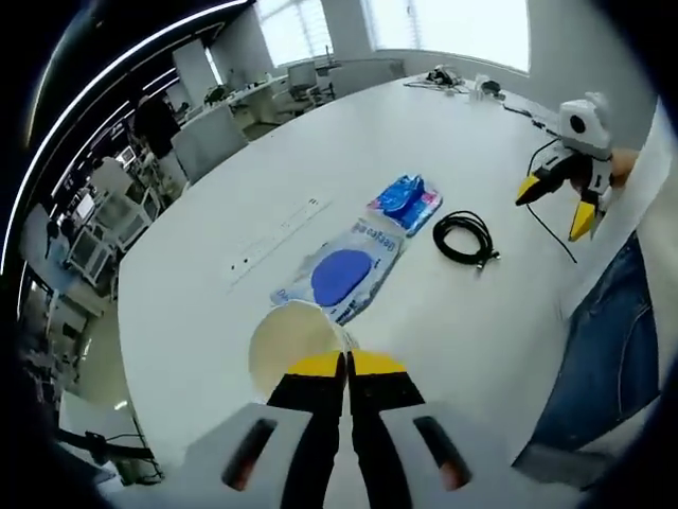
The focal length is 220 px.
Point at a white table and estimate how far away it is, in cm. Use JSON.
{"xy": [222, 318], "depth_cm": 35.5}
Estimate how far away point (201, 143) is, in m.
1.104
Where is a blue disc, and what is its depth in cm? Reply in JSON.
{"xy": [341, 276], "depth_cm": 35.0}
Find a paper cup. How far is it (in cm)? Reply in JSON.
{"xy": [293, 341], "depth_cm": 14.2}
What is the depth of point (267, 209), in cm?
50.6
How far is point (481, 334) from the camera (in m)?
0.263
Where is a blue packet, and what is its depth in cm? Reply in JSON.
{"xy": [406, 202], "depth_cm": 40.1}
